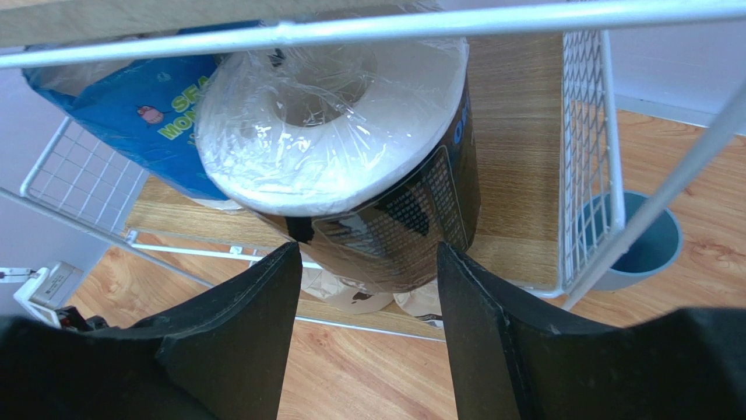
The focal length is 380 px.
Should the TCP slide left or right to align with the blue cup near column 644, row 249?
Right.
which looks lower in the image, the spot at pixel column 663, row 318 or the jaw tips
The spot at pixel column 663, row 318.
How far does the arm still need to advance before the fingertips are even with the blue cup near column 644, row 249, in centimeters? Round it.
11 centimeters.
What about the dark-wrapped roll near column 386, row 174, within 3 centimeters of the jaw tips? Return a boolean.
False
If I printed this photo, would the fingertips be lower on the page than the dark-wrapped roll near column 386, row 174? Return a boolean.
True.
